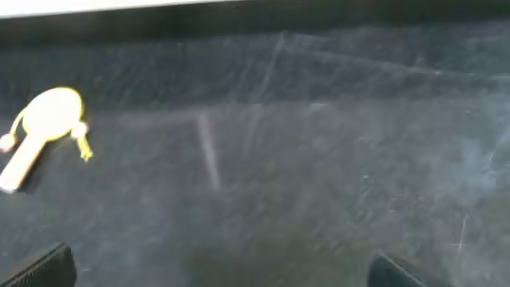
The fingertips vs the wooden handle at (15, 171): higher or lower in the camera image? lower
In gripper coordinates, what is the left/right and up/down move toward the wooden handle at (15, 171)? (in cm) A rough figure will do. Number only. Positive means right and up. (-17, -6)
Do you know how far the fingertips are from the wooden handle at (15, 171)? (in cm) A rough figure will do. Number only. 23
